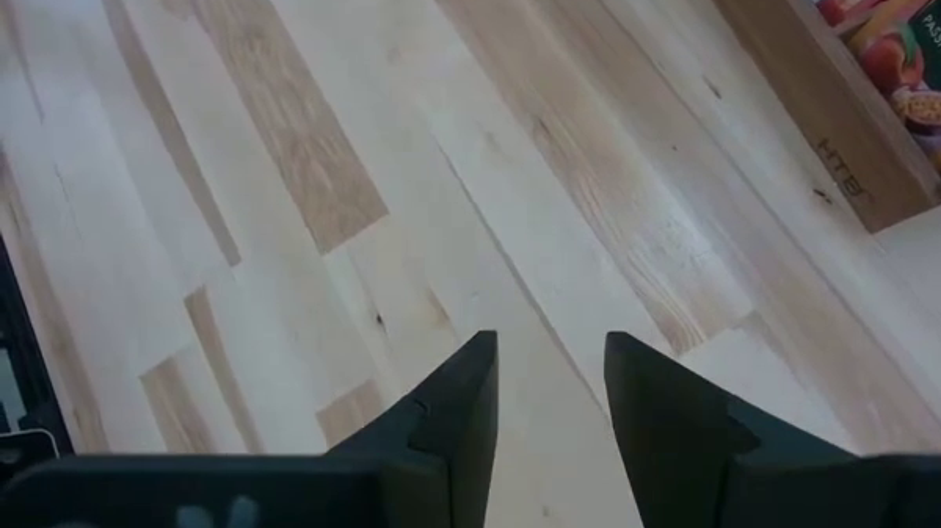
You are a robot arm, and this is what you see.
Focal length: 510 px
Which way, and how far, should the hand shift sideways to be centered on the wooden tray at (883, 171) (m)?
Right by 0.15 m

If the end effector travels 0.3 m straight along where it's pointed, does it stop short of the wooden tray? True or false?
False

